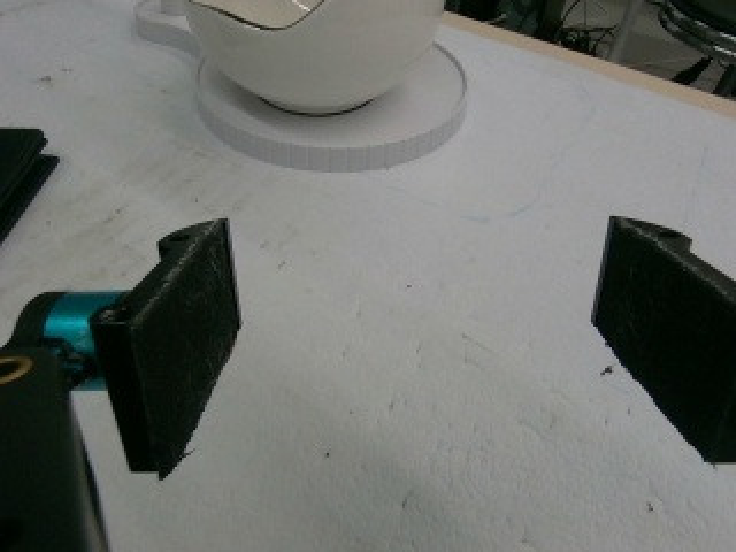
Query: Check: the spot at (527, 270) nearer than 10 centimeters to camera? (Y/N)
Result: N
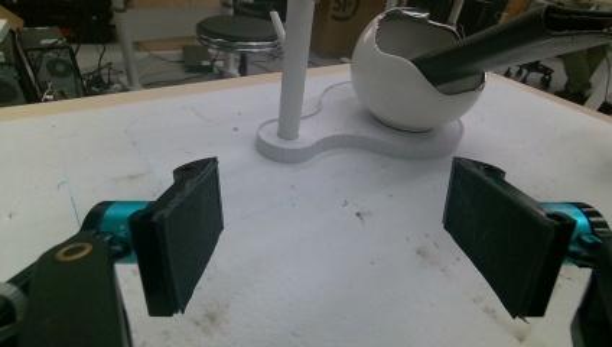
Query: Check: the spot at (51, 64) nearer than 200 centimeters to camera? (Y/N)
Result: Y
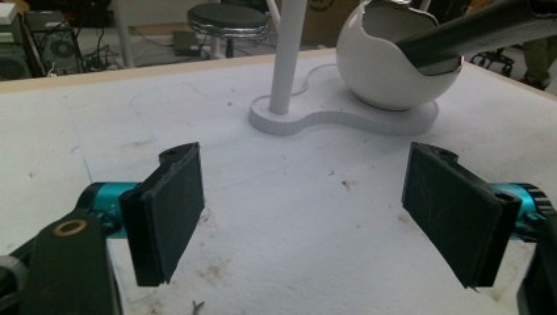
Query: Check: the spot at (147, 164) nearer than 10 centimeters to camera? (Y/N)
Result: N
